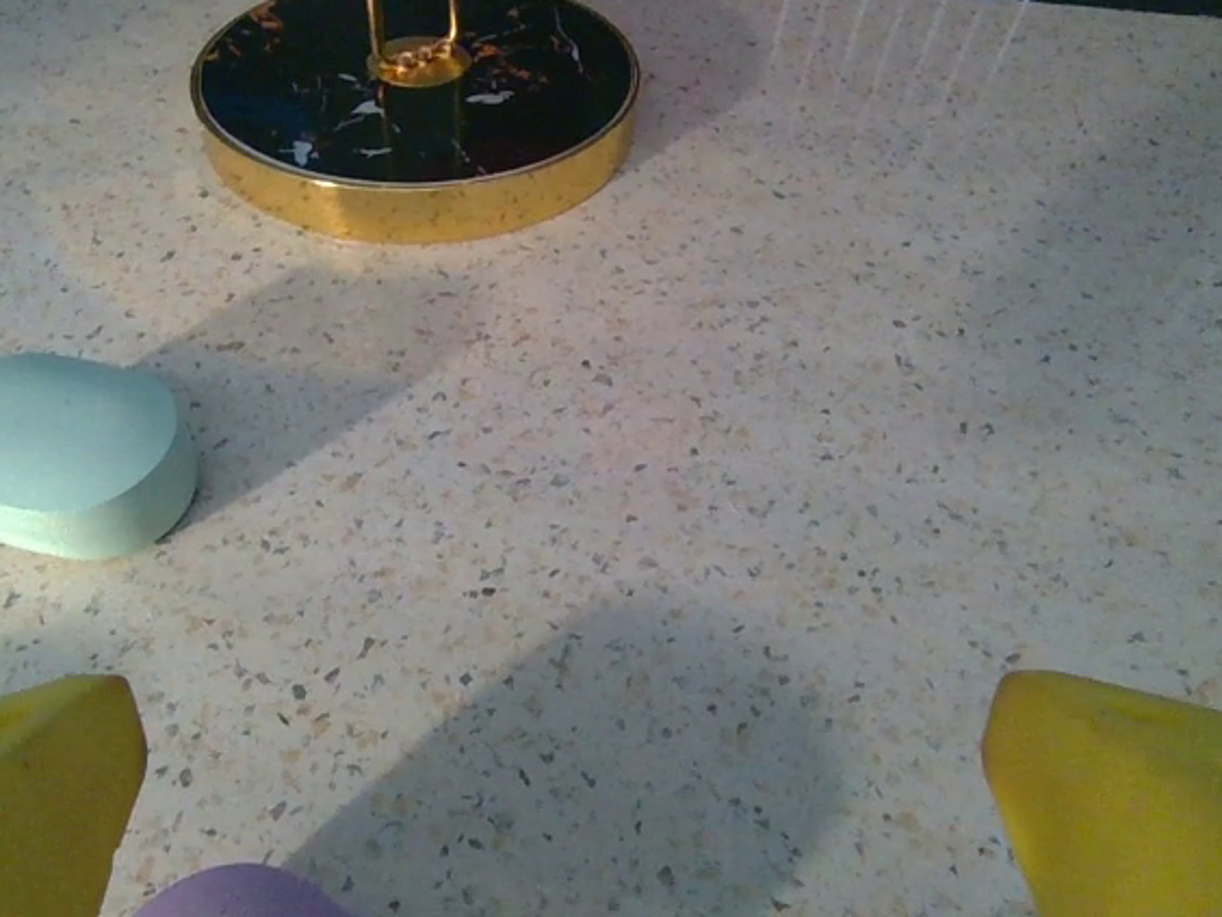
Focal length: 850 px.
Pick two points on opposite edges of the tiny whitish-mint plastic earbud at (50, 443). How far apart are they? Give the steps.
Real span ≈ 4.4 cm
Edge pixels: (29, 550), (68, 359)
Apparent span = √((68 − 29)² + (550 − 359)²) = 195 px
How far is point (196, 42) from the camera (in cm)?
34.3
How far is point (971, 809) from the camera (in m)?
0.157
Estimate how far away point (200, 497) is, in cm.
19.7
